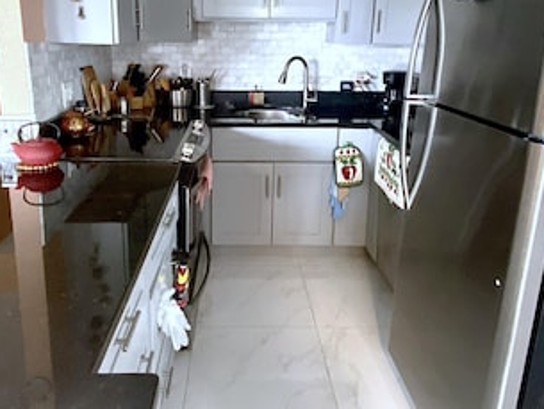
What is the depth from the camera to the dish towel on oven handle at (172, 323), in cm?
138.5
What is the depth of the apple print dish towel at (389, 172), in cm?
208.4
